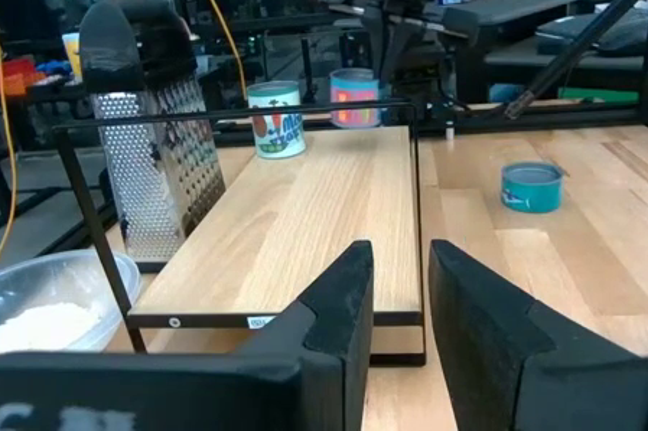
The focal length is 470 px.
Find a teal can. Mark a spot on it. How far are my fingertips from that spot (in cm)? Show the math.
Where the fingertips would meet: pixel (398, 258), depth ~ 11.0 cm
Teal can: pixel (531, 179), depth ~ 51.0 cm
Forward = object depth - fingertip depth = 51.0 - 11.0 = 40.0 cm
Right of the fingertips ~ 18.3 cm
Down from the fingertips ~ -1.6 cm
Total distance = sqrt(forward**2 + right**2 + down**2) = sqrt(40.0**2 + 18.3**2 + (-1.6)**2) = 44.0 cm
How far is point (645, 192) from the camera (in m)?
0.516
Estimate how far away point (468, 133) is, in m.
0.745
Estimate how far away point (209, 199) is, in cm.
50.1
